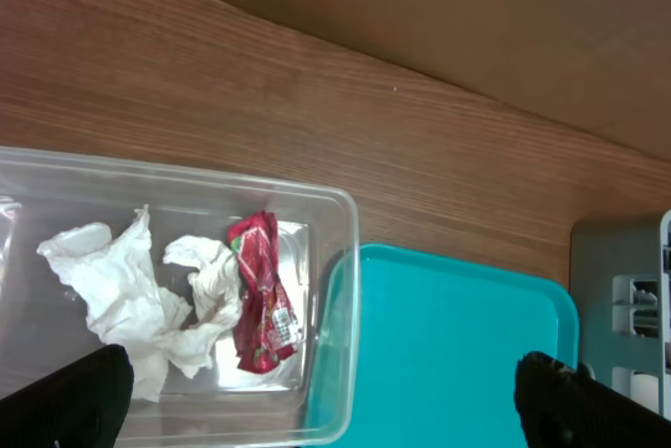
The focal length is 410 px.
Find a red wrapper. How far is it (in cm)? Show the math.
Location: (265, 331)
Edges: (258, 213), (268, 371)
Size in pixels = sqrt((268 - 258)**2 + (371 - 213)**2) = 158 px
Actual size ~ 13.3 cm
Depth = focal length * actual size / size in pixels = 410 * 13.3 / 158 = 34.5 cm
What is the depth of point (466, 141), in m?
0.483
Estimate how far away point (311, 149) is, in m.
0.426
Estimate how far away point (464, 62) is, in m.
0.443
